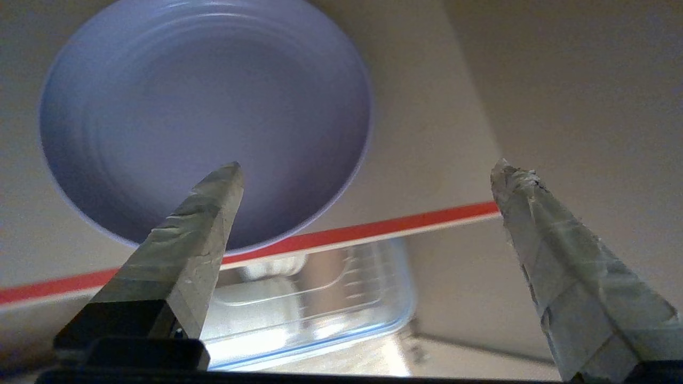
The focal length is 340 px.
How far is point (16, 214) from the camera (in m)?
0.201
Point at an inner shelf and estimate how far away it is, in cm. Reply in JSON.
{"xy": [427, 154], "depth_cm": 24.4}
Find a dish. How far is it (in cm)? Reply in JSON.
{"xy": [205, 117], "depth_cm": 23.7}
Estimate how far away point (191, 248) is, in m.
0.084
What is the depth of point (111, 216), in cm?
19.1
